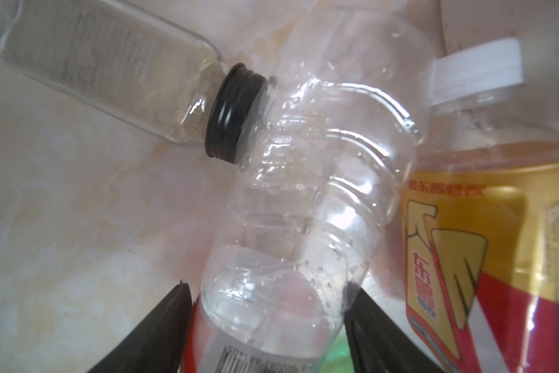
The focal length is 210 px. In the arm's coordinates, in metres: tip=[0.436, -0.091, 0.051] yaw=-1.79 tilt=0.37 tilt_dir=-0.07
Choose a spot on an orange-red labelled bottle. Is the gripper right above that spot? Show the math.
Orange-red labelled bottle: at (478, 258)
Where the gripper would land: (266, 261)
Offset right in the picture ~ 0.081 m
Offset up in the picture ~ 0.024 m
Picture right, in the arm's axes = (cos(yaw), sin(yaw)) = (cos(-1.79), sin(-1.79)) = (-0.217, -0.976)
Picture up, in the arm's axes = (-sin(yaw), cos(yaw)) = (0.976, -0.217)
Move = offset right * picture right + offset up * picture up = 0.081 * (-0.217, -0.976) + 0.024 * (0.976, -0.217) = (0.006, -0.084) m
New position = tip + move = (0.436, -0.091) + (0.006, -0.084) = (0.442, -0.175) m
Distance to move = sqrt(0.006**2 + (-0.084)**2) = 0.084 m
Lined up (within 0.02 m)? 0.084 >= 0.02, so no
